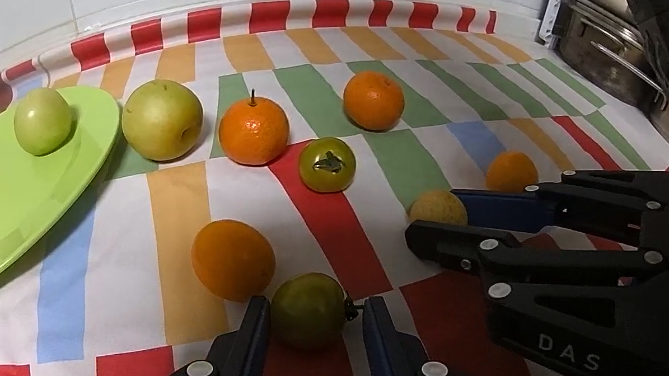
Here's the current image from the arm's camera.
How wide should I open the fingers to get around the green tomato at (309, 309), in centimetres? 2.9 cm
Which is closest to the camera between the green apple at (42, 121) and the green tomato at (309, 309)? the green tomato
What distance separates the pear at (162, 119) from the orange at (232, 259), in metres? 0.097 m
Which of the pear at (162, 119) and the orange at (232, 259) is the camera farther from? the pear
